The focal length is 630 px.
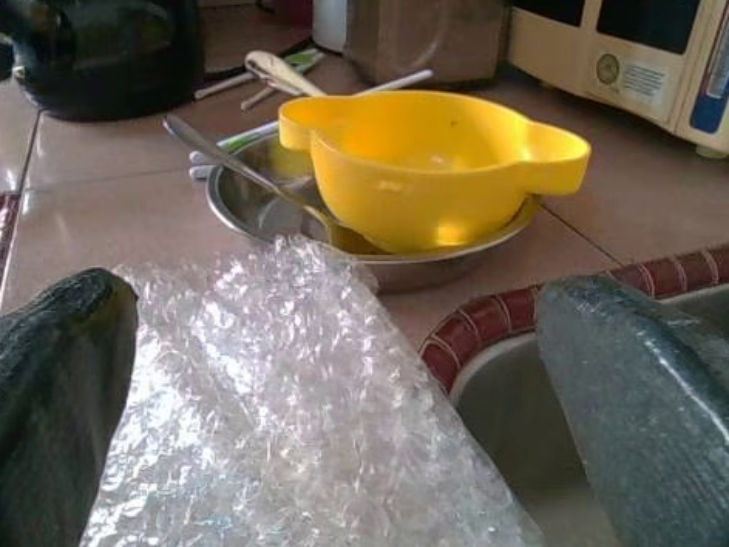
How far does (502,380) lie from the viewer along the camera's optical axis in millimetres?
286

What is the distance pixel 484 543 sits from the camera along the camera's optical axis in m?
0.138

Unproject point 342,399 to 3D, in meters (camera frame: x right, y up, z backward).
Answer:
(-0.006, -0.034, -0.167)

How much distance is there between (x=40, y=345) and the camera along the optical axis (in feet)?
0.220

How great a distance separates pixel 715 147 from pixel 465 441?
0.288 meters

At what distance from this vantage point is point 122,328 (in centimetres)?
8.6

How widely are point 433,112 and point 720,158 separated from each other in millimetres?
191

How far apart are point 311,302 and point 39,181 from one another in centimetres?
27.9

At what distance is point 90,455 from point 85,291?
22 millimetres

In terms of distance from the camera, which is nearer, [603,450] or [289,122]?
[603,450]

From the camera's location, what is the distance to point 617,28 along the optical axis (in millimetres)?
406

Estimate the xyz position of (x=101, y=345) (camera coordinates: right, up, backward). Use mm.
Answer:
(-34, -9, -78)

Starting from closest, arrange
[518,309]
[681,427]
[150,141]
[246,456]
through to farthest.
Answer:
[681,427]
[246,456]
[518,309]
[150,141]

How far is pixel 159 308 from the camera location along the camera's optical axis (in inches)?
8.15

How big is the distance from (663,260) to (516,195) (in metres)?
0.093

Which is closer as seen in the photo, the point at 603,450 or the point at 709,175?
the point at 603,450

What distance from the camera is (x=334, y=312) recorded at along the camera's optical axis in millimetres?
196

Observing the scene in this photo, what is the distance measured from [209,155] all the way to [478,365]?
17.1 centimetres

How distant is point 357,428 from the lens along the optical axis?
159mm

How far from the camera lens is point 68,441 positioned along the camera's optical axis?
0.224ft

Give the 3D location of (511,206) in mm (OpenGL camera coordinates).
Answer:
(64, 30, -277)

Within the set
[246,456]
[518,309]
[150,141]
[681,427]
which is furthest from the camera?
[150,141]

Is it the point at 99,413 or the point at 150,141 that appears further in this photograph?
the point at 150,141
